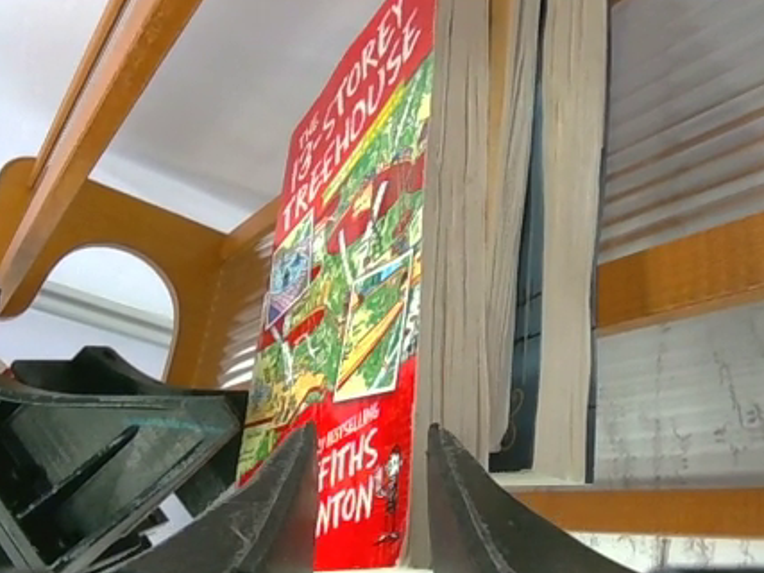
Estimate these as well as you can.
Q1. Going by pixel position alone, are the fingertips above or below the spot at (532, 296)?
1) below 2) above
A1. 1

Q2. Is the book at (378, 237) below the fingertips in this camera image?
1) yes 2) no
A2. 2

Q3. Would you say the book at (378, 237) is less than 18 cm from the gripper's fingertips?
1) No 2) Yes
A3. 2

